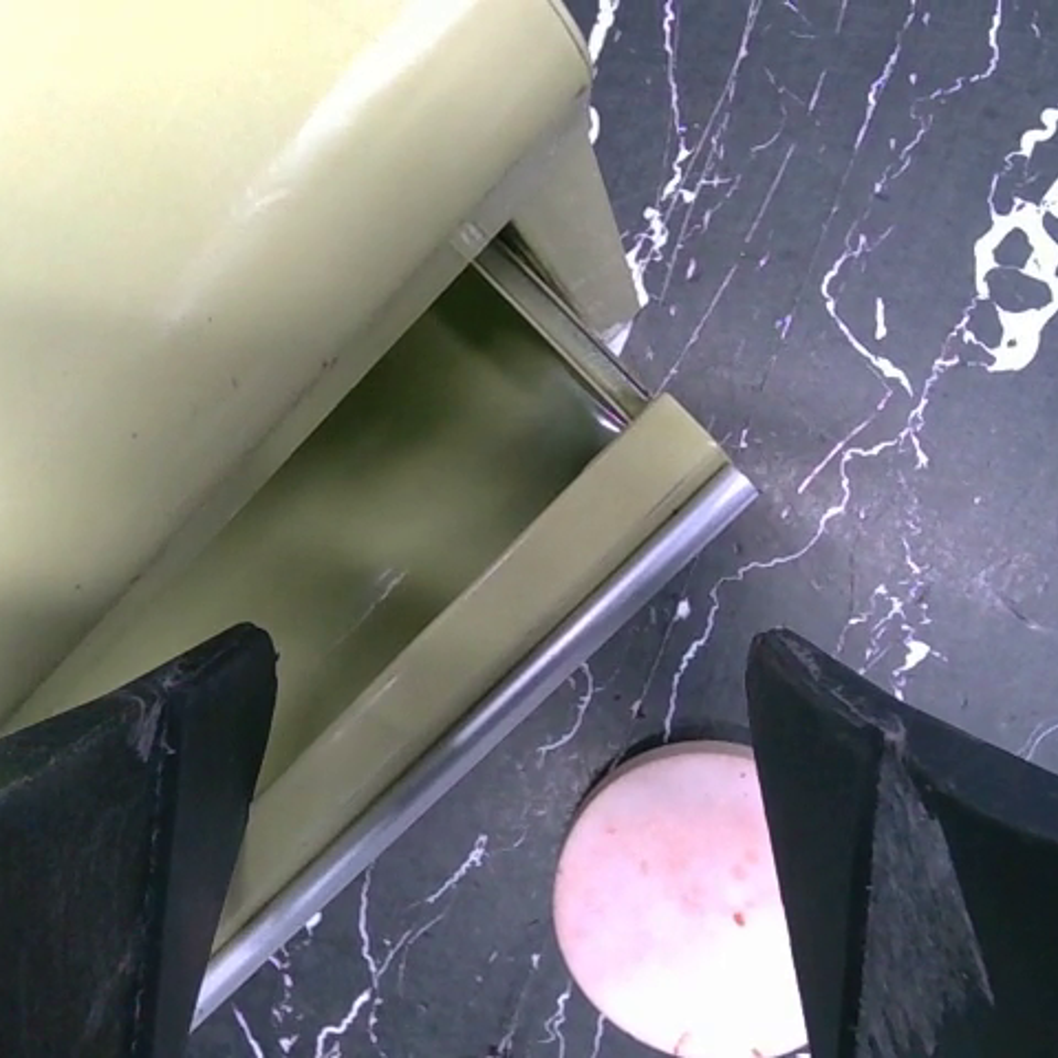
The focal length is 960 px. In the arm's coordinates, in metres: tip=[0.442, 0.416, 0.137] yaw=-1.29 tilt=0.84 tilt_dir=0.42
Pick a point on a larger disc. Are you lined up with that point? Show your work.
Larger disc: at (673, 907)
Spot straight below the gripper: (506, 651)
Error right in the picture ~ 0.024 m
Error up in the picture ~ -0.088 m
Picture right, in the arm's axes = (cos(yaw), sin(yaw)) = (cos(-1.29), sin(-1.29)) = (0.277, -0.961)
Picture up, in the arm's axes = (-sin(yaw), cos(yaw)) = (0.961, 0.277)
Move = error right * picture right + error up * picture up = 0.024 * (0.277, -0.961) + (-0.088) * (0.961, 0.277) = (-0.078, -0.047) m
Goal = tip + move = (0.442, 0.416) + (-0.078, -0.047) = (0.364, 0.369) m
Distance to move = sqrt((-0.078)**2 + (-0.047)**2) = 0.091 m
Lined up (within 0.02 m)? 0.091 >= 0.02, so no
